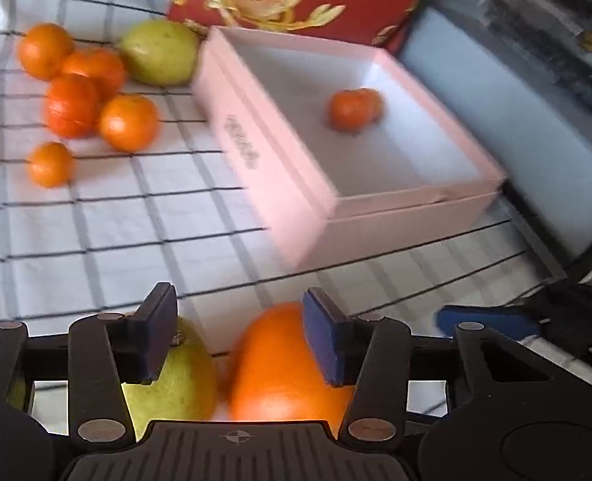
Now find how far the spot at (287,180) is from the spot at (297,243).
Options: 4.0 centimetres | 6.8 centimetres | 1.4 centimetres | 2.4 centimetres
4.0 centimetres
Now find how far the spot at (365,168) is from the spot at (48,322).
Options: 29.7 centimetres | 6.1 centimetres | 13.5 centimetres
29.7 centimetres
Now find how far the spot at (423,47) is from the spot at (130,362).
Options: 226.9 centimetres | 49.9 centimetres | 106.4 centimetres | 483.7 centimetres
49.9 centimetres
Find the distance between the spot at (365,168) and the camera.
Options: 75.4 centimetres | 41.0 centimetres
41.0 centimetres
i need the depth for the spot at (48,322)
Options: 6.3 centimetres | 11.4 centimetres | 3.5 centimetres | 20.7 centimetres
20.7 centimetres
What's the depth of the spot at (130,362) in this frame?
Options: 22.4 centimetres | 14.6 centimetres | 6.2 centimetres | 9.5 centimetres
9.5 centimetres
